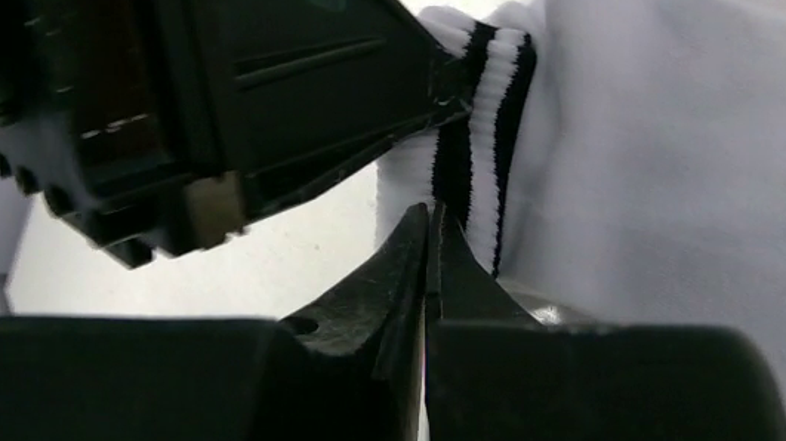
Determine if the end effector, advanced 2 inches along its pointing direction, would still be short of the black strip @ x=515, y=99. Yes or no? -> No
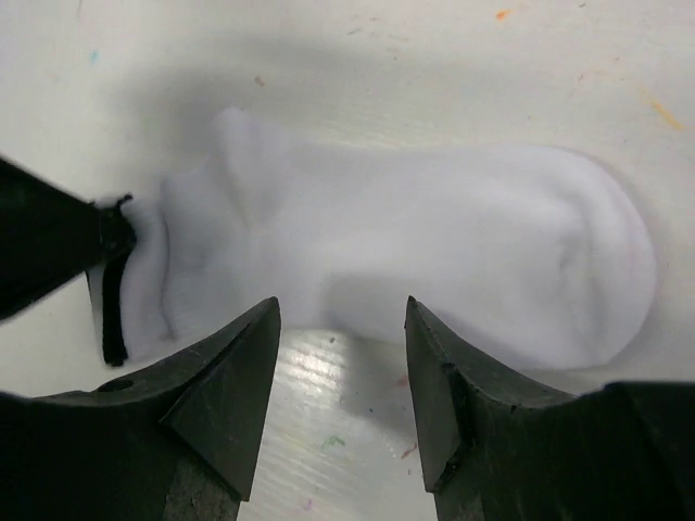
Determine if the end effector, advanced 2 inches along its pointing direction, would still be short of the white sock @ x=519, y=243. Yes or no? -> No
